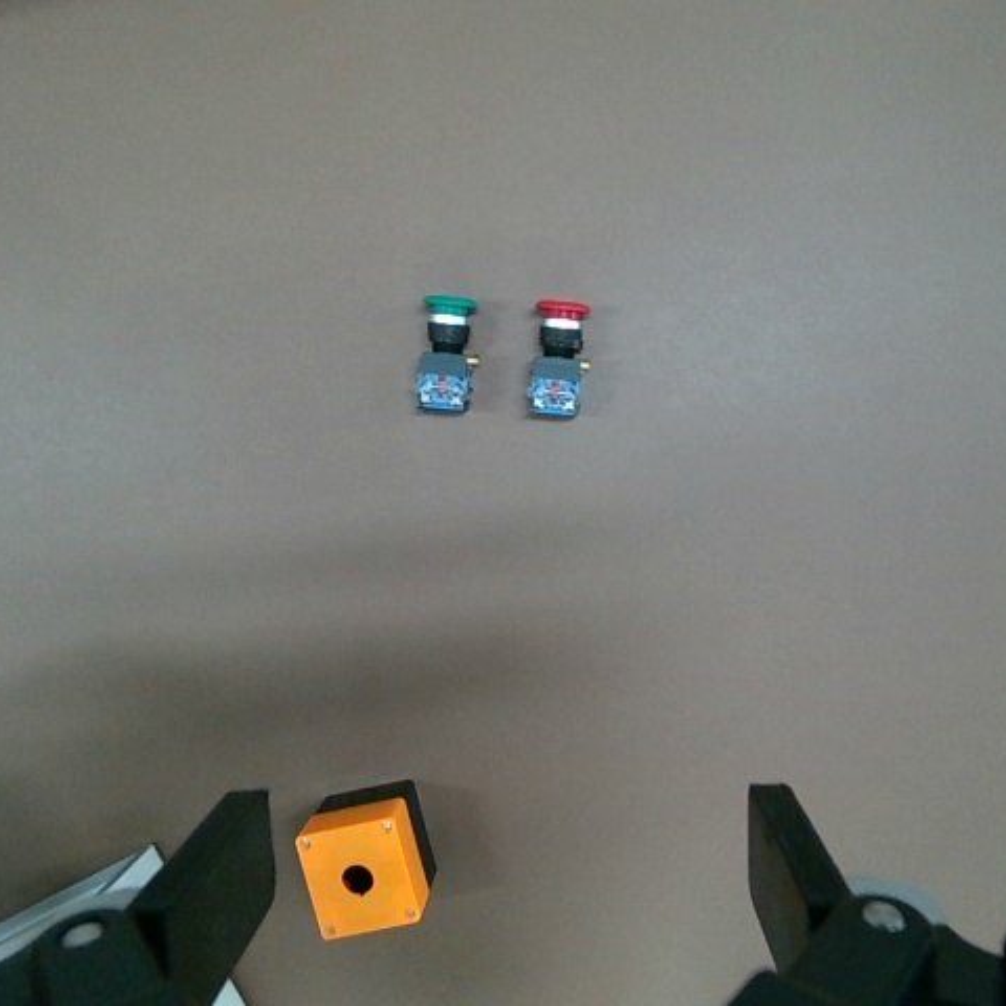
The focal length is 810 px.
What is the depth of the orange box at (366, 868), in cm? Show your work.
Real size ≈ 9.7 cm
Edge pixels: (351, 794), (380, 931)
Size in the image = √((380 - 351)² + (931 - 794)²) = 140 px
Distance from the camera = focal length · real size / size in the image = 810 · 9.7 / 140 = 56.1 cm
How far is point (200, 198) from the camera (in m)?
0.576
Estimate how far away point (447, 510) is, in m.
0.595
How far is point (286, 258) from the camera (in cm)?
57.8
